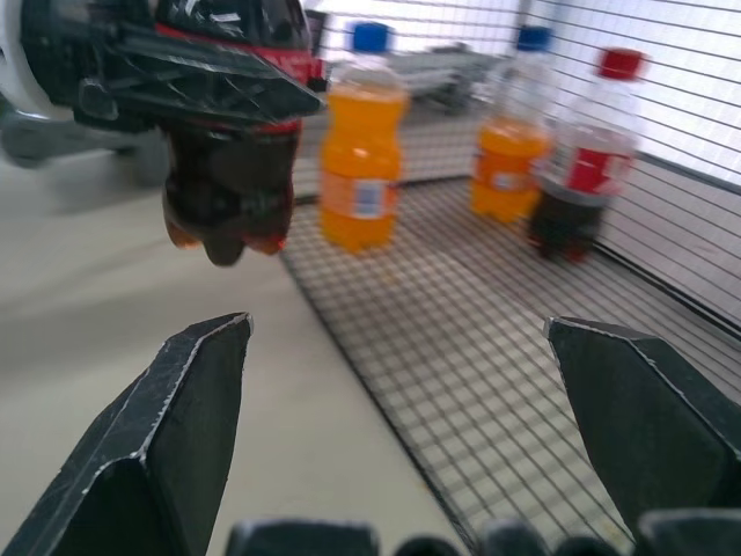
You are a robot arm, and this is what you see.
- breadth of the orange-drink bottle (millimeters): 50
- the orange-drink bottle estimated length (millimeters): 159
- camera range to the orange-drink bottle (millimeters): 318
